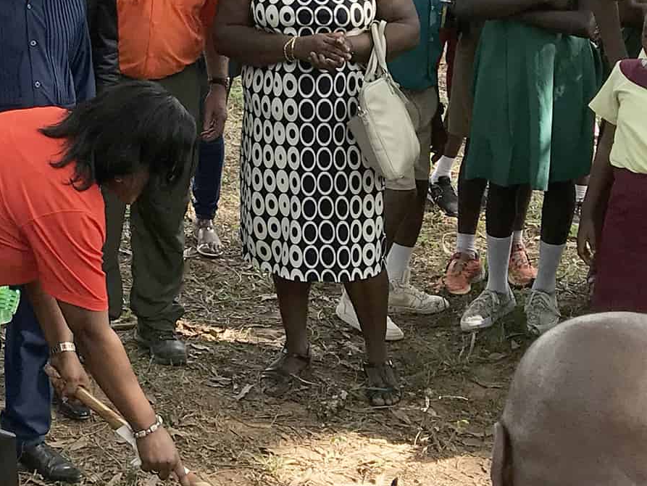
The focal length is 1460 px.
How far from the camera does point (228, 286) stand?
264 inches

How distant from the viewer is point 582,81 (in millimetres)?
6055

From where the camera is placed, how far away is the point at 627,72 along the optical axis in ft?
16.8

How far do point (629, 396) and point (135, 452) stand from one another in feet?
10.7

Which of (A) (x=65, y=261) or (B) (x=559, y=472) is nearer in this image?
(B) (x=559, y=472)

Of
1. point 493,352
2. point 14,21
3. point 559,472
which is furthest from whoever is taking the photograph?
point 493,352

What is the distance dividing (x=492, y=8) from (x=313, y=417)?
1766 mm

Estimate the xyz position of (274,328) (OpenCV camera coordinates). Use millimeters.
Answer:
(-211, 367, 6353)

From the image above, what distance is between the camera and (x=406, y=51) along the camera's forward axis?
6.04m

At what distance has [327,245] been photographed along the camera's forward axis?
5521 millimetres

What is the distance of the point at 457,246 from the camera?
6.72m

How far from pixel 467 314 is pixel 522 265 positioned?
61cm

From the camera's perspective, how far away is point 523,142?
602 centimetres

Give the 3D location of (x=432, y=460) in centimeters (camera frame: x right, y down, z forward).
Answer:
(38, 78, 541)

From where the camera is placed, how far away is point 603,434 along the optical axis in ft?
6.09

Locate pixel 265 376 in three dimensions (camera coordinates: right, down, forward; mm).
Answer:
(-233, 530, 5873)

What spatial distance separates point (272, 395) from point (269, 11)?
4.84 ft

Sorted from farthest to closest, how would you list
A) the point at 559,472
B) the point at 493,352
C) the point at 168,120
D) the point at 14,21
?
the point at 493,352, the point at 14,21, the point at 168,120, the point at 559,472

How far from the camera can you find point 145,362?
233 inches

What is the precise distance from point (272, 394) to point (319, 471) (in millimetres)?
552

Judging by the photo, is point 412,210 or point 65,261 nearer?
point 65,261

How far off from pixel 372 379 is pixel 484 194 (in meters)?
1.40
